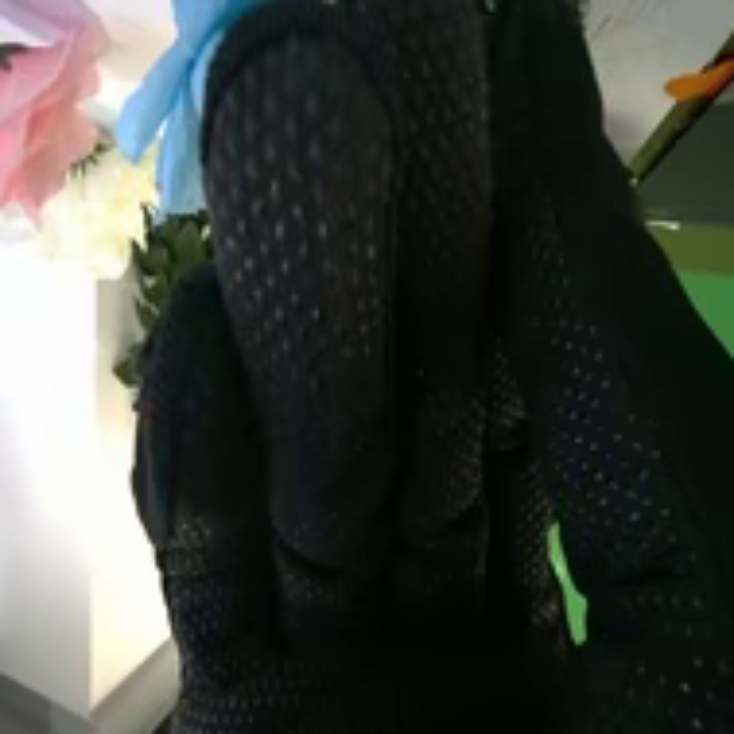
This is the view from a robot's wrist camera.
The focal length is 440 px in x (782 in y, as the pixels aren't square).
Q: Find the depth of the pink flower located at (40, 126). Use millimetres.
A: 117 millimetres
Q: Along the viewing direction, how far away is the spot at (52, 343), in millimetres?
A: 2706 millimetres
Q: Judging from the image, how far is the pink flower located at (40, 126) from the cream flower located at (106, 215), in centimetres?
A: 10.2 centimetres
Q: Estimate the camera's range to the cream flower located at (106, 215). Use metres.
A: 0.212 metres
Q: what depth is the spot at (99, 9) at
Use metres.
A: 0.121 metres
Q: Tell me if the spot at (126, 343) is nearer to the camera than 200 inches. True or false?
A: True
